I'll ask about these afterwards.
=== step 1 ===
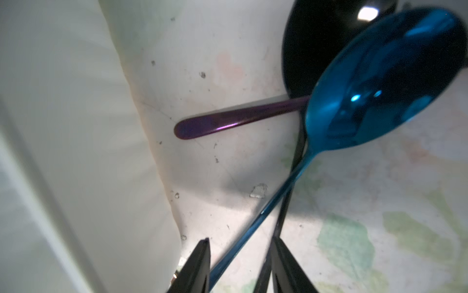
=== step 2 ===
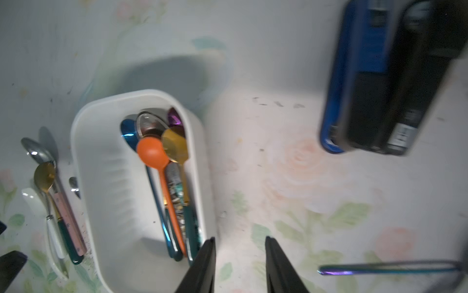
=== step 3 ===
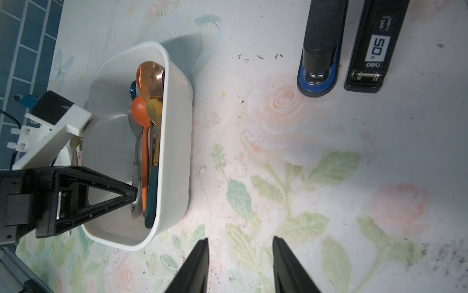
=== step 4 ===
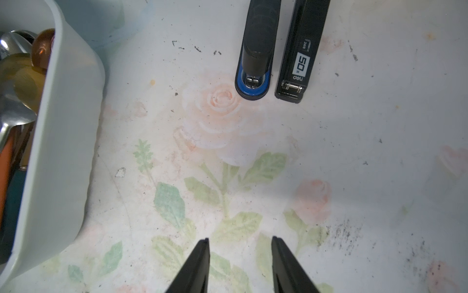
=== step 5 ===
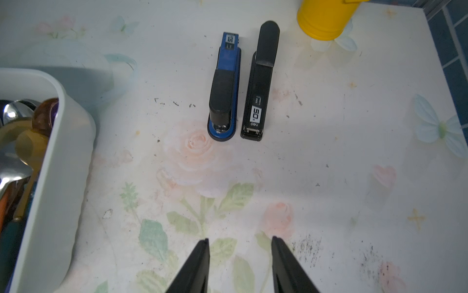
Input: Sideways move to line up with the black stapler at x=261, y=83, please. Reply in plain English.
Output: Looks like 34 mm to the right.
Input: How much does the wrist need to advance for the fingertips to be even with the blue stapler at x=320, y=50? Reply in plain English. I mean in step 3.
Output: 97 mm in the pointing direction.
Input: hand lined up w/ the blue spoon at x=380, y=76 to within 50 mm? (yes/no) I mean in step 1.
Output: No
